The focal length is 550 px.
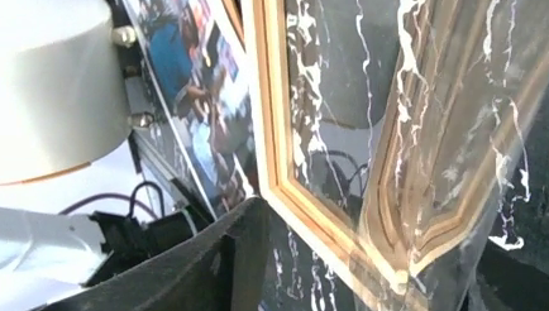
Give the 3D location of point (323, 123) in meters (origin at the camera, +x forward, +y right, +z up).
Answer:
(0.354, 0.032, 0.021)

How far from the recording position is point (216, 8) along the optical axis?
0.437 metres

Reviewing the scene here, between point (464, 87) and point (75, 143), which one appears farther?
point (75, 143)

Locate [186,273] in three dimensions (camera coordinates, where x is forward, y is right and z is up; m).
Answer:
(0.093, -0.014, -0.019)

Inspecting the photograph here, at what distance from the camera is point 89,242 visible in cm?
64.6

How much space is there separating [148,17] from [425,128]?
17.50 inches

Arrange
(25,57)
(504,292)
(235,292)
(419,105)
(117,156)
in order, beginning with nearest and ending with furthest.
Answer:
(504,292) → (235,292) → (419,105) → (25,57) → (117,156)

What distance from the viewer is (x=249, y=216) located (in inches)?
5.11

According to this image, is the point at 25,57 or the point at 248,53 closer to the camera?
the point at 248,53

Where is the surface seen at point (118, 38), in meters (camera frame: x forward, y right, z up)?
(0.733, -0.192, 0.148)

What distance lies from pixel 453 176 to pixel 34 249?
48.3 cm

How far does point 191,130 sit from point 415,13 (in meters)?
0.408

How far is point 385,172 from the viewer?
0.305 metres

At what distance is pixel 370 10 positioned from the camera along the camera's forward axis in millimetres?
272

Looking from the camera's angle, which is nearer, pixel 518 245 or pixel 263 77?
pixel 518 245

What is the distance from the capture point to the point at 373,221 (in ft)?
1.075

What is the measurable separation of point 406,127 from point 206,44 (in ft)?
0.860

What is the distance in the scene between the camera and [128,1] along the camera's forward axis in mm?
700

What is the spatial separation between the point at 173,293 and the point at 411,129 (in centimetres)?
20.6

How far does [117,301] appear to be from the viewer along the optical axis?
0.269 ft

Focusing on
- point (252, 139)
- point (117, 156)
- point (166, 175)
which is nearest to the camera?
point (252, 139)

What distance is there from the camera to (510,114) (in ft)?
0.684

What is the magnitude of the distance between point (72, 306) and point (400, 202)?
238 mm
